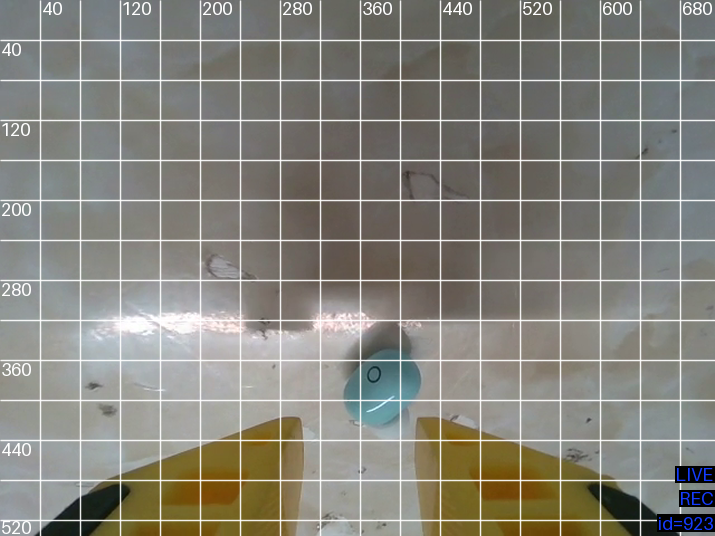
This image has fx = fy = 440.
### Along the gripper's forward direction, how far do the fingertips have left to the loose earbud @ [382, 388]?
About 1.9 cm.

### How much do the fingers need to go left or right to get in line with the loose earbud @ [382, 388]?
Right 0.6 cm.

